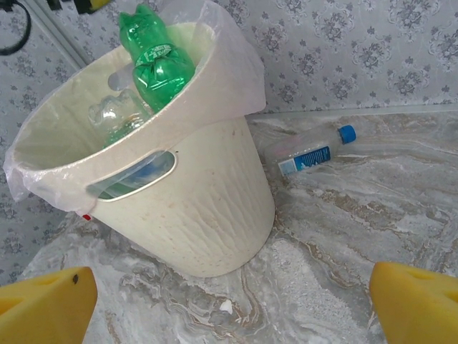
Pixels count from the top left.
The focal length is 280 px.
Q: how far left right up down to get on the green bottle at (164, 68)
Give it in centimetres.
A: Jog 7.3 cm left and 4.4 cm up.
Q: lateral offset of the bin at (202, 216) from the gripper fingers? Give it in centimetres.
A: Maybe 3.2 cm left.
Q: what's the forward distance to the bin from the fingertips along the gripper's pointing direction
Give it in centimetres.
A: 20.3 cm from the fingertips.
Q: Estimate how much forward motion is left before the fingertips draw even with the green bottle at (164, 68). Give it in centimetres.
A: Close to 26.5 cm.
